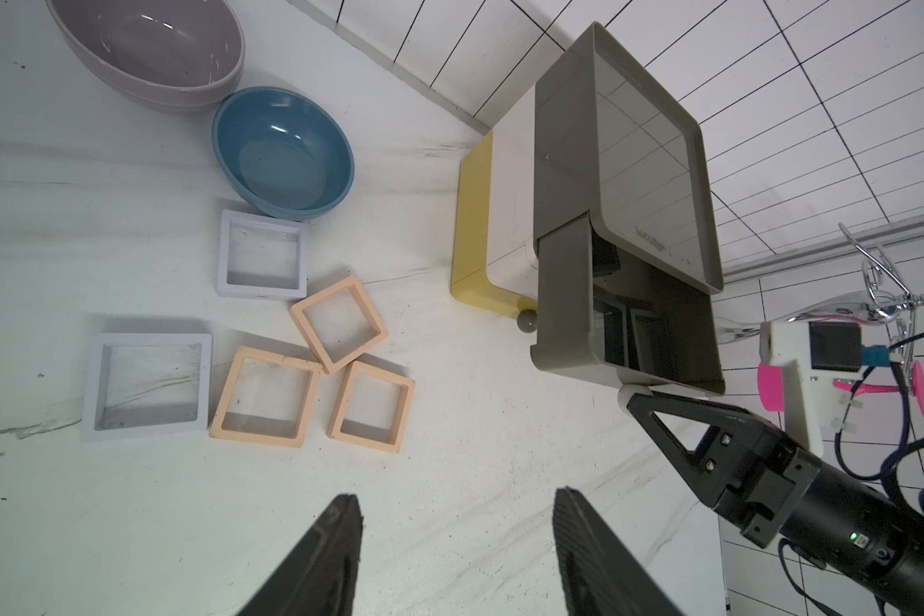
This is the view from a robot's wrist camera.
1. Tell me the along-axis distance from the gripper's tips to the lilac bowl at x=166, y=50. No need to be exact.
Still 30 cm.
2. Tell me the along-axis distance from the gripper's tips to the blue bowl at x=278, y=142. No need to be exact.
Still 31 cm.
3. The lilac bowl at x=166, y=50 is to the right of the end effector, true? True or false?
False.
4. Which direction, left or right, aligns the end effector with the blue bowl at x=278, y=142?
From what I can see, left.
